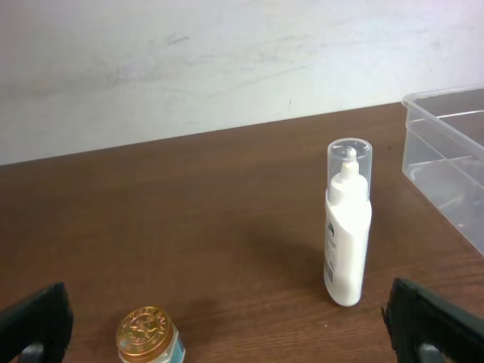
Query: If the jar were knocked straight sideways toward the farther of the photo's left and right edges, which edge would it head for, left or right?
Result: Right
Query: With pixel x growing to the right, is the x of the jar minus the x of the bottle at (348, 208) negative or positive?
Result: Negative
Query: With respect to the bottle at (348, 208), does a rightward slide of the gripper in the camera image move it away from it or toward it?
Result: Toward it
